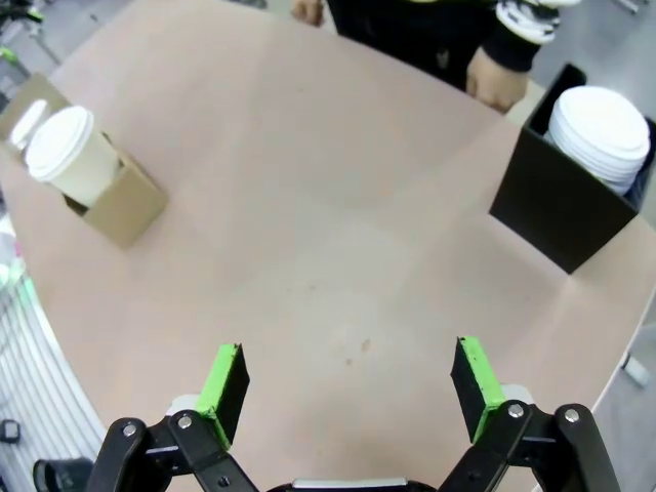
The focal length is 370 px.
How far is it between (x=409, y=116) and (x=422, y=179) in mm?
92

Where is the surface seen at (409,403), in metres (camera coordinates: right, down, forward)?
(0.073, 0.135, 0.315)

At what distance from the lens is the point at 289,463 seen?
1.026 feet

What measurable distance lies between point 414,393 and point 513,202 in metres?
0.20

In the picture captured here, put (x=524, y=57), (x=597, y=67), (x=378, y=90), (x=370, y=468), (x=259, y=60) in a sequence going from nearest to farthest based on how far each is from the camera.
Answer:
1. (x=370, y=468)
2. (x=524, y=57)
3. (x=378, y=90)
4. (x=259, y=60)
5. (x=597, y=67)

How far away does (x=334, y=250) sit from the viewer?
1.248 feet

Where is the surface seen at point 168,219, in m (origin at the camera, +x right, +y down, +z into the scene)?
(-0.198, -0.042, 0.434)

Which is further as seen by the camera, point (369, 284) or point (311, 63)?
point (311, 63)

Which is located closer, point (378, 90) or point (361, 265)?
point (361, 265)

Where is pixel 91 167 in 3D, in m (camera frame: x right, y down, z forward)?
(-0.246, -0.090, 0.327)

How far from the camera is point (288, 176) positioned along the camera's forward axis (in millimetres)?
422

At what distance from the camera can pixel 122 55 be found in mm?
618

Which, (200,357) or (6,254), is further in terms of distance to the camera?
(6,254)

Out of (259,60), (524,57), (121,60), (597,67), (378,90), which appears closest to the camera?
(524,57)

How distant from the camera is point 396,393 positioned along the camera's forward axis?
0.32 metres

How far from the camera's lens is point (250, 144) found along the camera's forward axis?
45.2 centimetres

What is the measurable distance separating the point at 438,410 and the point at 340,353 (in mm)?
106

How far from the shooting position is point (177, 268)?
0.41m

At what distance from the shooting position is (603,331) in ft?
0.98

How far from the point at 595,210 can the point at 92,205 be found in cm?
48.4

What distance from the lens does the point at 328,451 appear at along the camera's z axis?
0.31 m

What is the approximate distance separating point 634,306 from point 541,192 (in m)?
0.18

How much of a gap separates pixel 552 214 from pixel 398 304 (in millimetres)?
166
